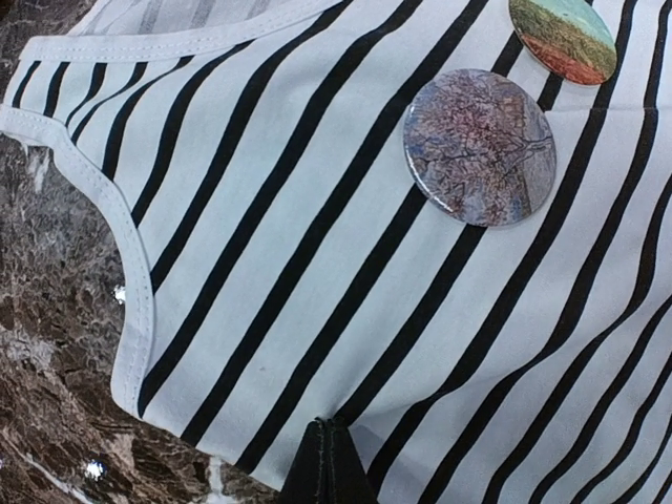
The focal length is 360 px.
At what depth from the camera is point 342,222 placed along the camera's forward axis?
0.334 ft

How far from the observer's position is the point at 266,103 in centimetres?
10.5

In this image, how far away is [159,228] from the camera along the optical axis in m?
0.107

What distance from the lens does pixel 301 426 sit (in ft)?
0.324

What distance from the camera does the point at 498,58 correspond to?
3.91 inches

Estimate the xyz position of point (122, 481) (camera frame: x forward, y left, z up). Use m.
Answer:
(0.104, 0.079, -0.088)

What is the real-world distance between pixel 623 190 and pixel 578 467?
0.098 meters

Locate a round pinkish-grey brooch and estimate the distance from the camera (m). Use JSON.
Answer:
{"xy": [479, 146], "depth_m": 0.096}

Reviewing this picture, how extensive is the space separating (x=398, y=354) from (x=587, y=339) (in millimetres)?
64

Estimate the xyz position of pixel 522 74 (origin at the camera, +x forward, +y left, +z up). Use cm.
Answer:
(9.8, -6.6, 6.0)

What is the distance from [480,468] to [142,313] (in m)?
0.121

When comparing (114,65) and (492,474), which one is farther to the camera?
(114,65)

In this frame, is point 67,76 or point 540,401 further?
point 67,76

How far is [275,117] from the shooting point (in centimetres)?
10.5

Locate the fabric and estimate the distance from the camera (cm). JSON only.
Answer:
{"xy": [264, 264], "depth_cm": 10.3}

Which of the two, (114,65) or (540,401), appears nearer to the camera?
(540,401)

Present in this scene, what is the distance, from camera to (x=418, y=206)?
100 millimetres

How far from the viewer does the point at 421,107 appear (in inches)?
3.84
